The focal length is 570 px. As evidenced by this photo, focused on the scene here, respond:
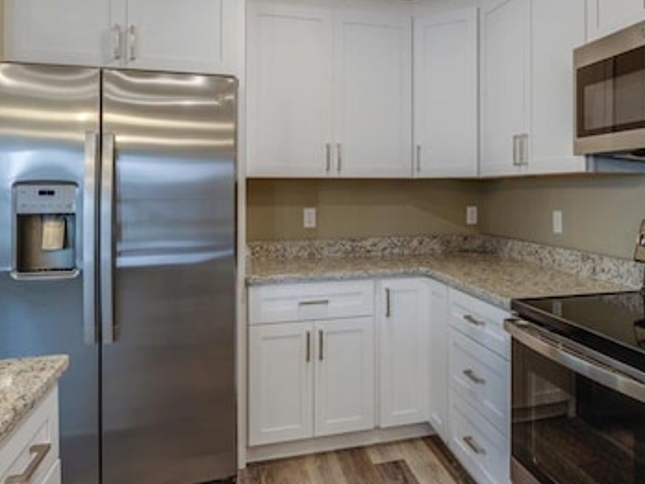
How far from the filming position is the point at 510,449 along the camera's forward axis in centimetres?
196

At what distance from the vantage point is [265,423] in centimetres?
277

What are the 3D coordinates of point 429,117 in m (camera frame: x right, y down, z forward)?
(0.58, -0.67, 3.00)

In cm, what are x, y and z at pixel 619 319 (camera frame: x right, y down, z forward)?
(89, 24, 161)

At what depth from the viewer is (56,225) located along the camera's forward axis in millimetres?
2404

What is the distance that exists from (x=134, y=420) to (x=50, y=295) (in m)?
0.59

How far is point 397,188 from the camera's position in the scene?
335 centimetres

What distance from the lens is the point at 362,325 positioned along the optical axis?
110 inches

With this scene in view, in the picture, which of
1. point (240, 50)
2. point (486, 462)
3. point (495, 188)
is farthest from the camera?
point (495, 188)

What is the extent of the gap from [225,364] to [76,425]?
0.58 meters

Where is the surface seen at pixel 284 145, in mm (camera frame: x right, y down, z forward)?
(-177, -494, 2959)

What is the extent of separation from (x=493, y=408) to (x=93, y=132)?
186cm

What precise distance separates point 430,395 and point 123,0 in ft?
7.43

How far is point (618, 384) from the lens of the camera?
1.32 meters

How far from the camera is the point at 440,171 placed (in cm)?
298

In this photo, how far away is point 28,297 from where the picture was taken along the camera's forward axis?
7.87 feet

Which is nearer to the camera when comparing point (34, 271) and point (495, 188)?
point (34, 271)

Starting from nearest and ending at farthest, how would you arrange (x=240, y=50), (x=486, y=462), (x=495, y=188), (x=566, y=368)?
(x=566, y=368) → (x=486, y=462) → (x=240, y=50) → (x=495, y=188)

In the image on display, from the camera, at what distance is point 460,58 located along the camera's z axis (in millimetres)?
2863

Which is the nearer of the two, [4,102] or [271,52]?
[4,102]

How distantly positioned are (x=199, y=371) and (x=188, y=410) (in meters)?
0.16

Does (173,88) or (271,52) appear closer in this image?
(173,88)

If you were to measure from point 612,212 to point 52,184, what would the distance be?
2.22 meters
